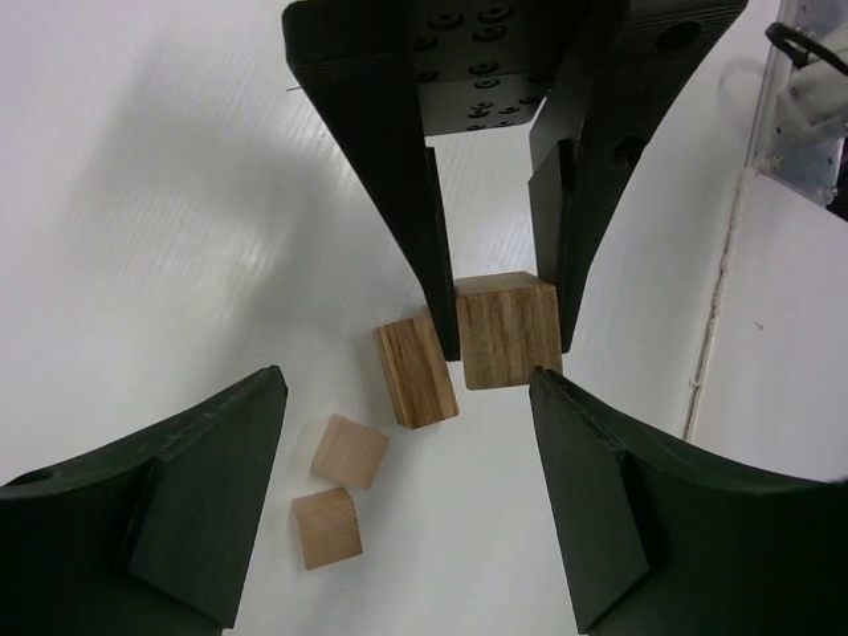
(1) If this image were rotated a full 360 degrees, on which side of the wood block at (508, 312) would the cube at (351, 449) be, right or left?
Solution: left
(2) Which way should I push the wood block at (508, 312) to get it farther from the cube at (351, 449): right or left, from the camera's view?
Solution: right
(3) If the items were numbered upward starting from the bottom of the picture, which of the cube at (351, 449) or the wood block at (508, 312) gets the smaller number?
Solution: the cube
